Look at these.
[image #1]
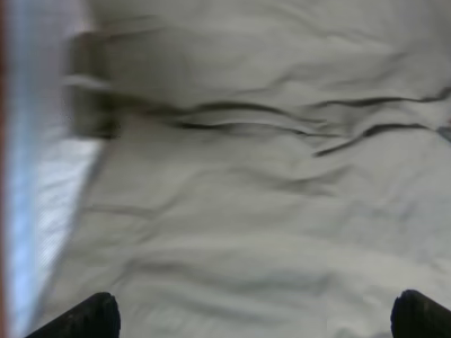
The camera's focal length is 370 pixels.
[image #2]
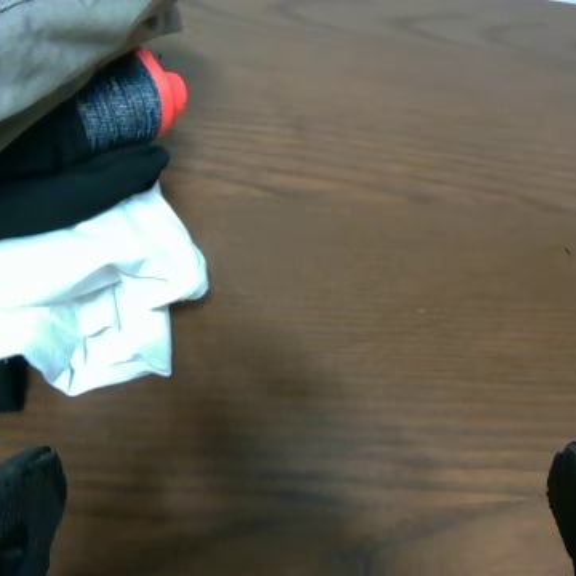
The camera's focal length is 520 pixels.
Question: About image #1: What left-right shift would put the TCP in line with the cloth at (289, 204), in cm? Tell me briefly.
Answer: Roughly 2.8 cm to the right for the cloth at (289, 204).

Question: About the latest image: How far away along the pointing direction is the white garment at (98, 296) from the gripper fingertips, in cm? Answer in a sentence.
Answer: I'd say 11.7 cm.

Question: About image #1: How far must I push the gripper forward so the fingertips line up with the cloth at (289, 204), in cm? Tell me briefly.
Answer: Roughly 21.4 cm.

